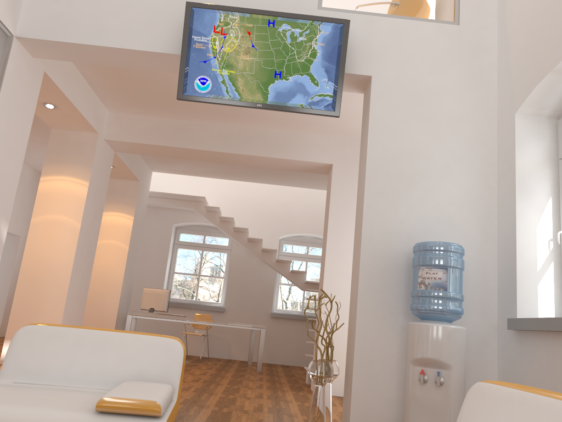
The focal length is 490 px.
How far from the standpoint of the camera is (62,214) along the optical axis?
6.19 meters

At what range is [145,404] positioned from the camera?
202 cm

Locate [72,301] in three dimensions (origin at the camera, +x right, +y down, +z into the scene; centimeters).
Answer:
(-264, 114, 616)

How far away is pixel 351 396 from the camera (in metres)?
3.69

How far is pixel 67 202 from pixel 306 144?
3.22 m

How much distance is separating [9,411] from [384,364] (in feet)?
8.64

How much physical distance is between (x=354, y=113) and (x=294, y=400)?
11.2 ft

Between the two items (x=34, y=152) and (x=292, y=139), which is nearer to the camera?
(x=292, y=139)

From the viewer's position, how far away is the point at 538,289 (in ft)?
11.9

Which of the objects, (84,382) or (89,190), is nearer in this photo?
(84,382)

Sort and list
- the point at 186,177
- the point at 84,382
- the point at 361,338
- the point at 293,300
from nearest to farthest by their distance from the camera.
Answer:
the point at 84,382 < the point at 361,338 < the point at 186,177 < the point at 293,300

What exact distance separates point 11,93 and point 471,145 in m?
4.05

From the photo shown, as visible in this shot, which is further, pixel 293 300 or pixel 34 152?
pixel 293 300

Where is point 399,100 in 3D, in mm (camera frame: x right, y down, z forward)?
(1033, -966, 4251)

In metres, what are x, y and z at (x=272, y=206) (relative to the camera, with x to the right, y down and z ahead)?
(-0.18, -0.09, 10.58)

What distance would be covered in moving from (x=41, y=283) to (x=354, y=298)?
13.4 feet

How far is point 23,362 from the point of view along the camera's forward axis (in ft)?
8.27

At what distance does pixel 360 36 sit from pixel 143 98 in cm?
306

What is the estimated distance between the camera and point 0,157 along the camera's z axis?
4243 mm

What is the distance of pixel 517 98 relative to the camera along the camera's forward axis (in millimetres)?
3922

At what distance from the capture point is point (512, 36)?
162 inches

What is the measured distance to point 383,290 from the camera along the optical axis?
12.7ft

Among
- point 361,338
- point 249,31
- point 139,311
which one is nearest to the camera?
point 361,338
